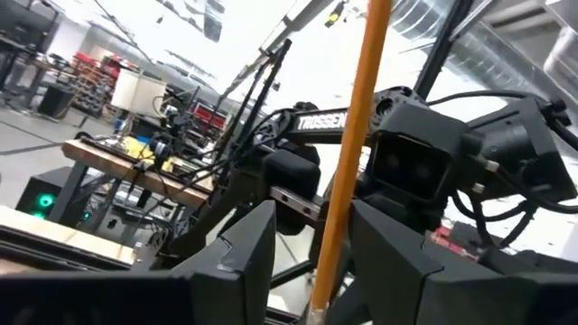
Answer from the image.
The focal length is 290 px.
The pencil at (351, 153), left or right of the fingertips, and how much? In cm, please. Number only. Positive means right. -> 1
